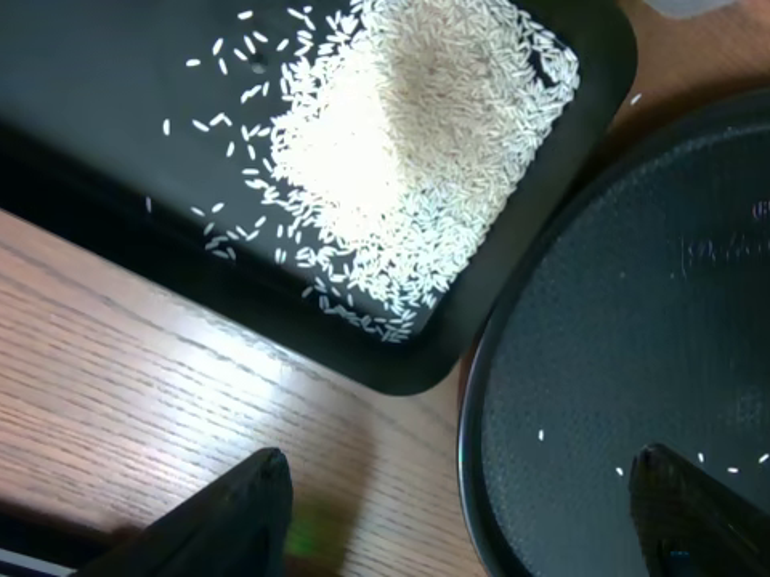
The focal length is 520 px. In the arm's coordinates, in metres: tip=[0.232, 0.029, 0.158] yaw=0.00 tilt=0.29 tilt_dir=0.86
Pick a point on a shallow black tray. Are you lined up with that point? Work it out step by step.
Shallow black tray: pixel (68, 82)
Going straight down, the gripper lands at: (394, 279)
Offset right in the picture ~ -0.132 m
Offset up in the picture ~ 0.086 m
Picture right, in the arm's axes = (cos(yaw), sin(yaw)) = (cos(0.00), sin(0.00)) = (1.000, 0.000)
Picture up, in the arm's axes = (-sin(yaw), cos(yaw)) = (0.000, 1.000)
Move = offset right * picture right + offset up * picture up = -0.132 * (1.000, 0.000) + 0.086 * (0.000, 1.000) = (-0.132, 0.086) m
Target = tip + move = (0.232, 0.029) + (-0.132, 0.086) = (0.100, 0.115) m
Length of the move = sqrt((-0.132)**2 + 0.086**2) = 0.158 m
Lined up (within 0.02 m)? 0.158 >= 0.02, so no
